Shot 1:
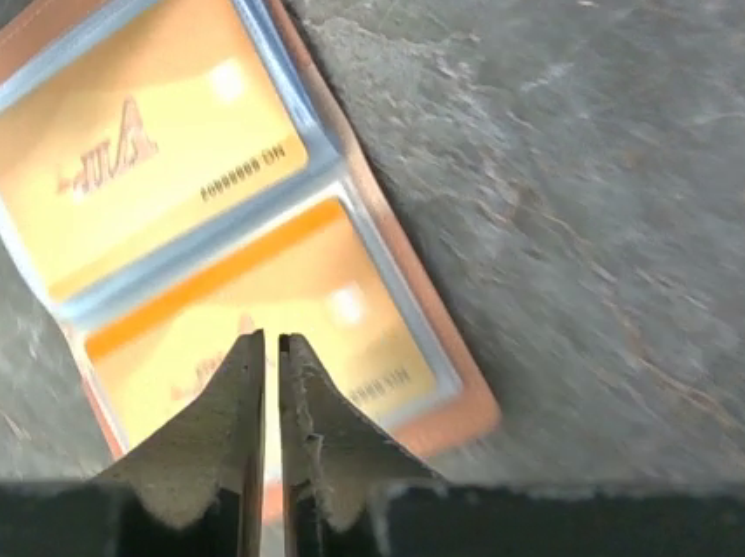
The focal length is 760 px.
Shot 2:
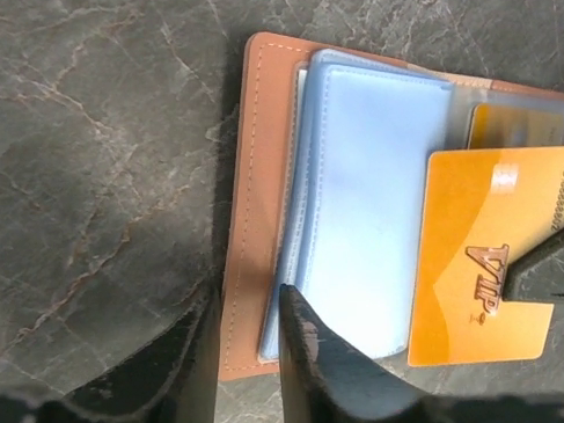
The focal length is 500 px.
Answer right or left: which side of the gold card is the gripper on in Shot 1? right
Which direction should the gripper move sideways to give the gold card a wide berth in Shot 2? left
